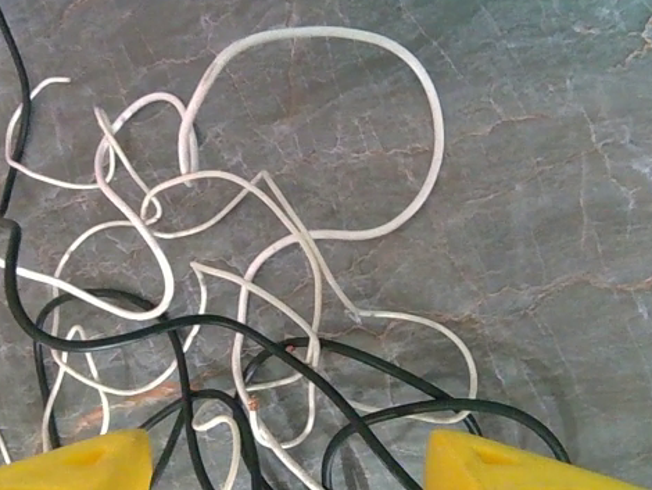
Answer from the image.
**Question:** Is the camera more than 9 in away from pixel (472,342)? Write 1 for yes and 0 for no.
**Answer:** 0

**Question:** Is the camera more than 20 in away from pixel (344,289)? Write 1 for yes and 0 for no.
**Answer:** 0

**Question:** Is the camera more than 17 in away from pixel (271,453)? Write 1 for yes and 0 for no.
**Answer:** 0

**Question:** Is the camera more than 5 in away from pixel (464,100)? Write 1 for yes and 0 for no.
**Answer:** 1

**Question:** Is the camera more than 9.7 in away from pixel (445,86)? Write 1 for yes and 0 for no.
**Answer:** 0

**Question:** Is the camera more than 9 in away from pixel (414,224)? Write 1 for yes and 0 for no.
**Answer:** 0

